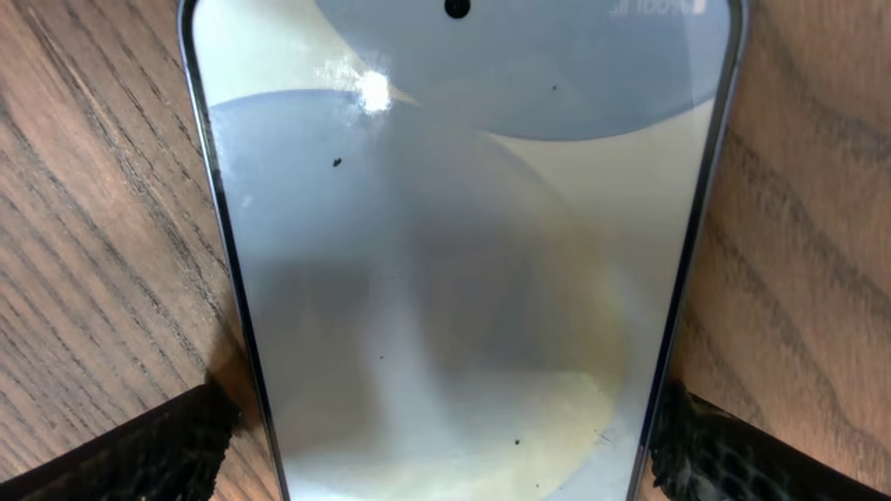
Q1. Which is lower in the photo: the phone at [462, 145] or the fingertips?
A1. the fingertips

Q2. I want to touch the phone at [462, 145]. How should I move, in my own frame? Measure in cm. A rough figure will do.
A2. right 0, up 6, forward 0

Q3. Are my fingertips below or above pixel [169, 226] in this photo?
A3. below

